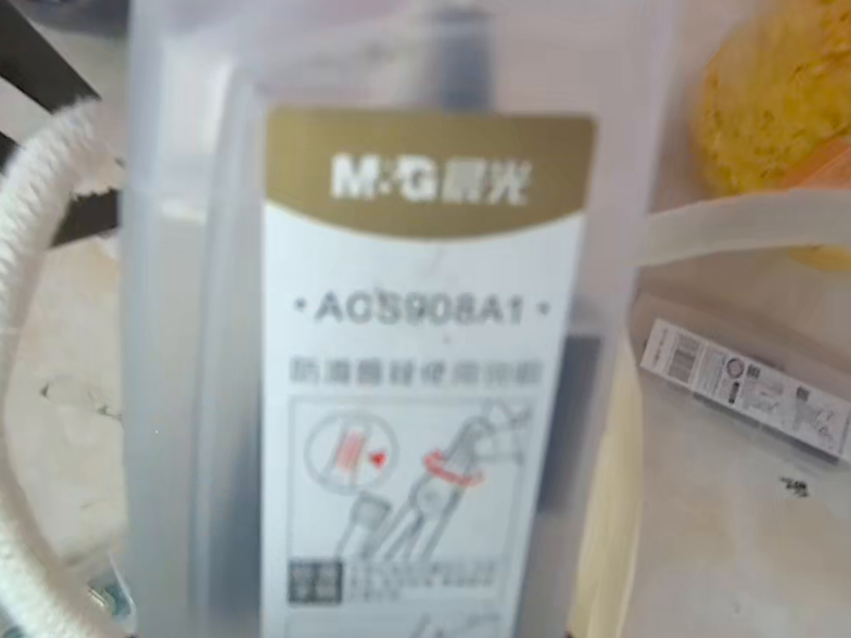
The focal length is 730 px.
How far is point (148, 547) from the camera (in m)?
0.068
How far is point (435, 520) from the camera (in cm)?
6.5
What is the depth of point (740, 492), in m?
0.343
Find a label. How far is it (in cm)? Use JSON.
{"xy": [419, 209], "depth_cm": 5.8}
